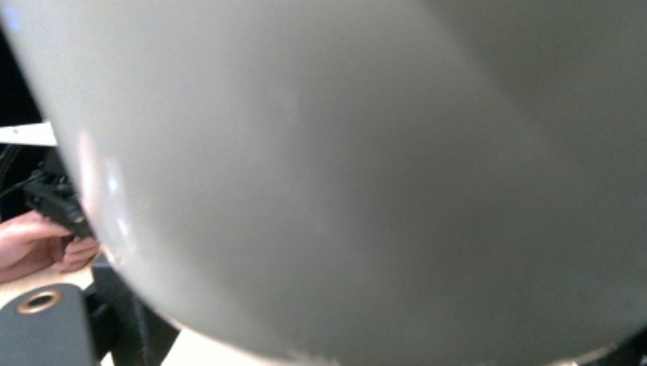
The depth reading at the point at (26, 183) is 32.4 centimeters.
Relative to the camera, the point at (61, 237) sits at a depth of 37.5 centimeters.
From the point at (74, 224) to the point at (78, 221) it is 0.7 centimeters.
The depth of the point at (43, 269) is 39.4 centimeters.
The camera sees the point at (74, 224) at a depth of 32.5 centimeters.
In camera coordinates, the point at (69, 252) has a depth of 38.0 centimeters.
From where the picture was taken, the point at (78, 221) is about 32.3 centimeters away.
